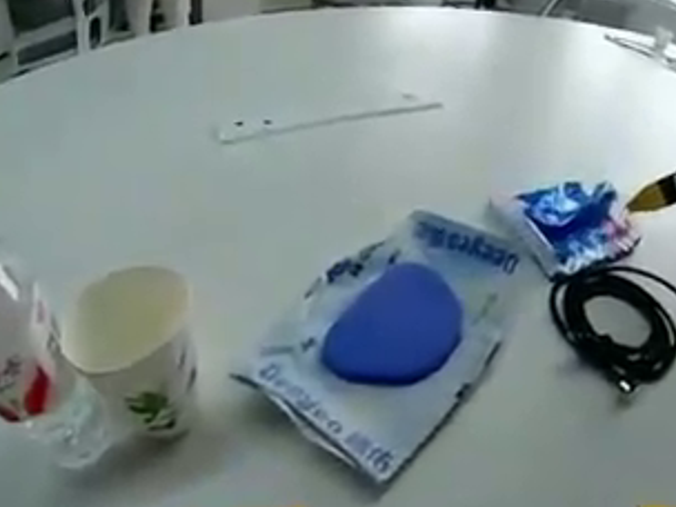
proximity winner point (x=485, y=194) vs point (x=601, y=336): point (x=601, y=336)
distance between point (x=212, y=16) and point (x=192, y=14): 13.9 cm
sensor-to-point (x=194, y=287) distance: 34.0 cm
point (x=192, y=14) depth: 271.7 cm
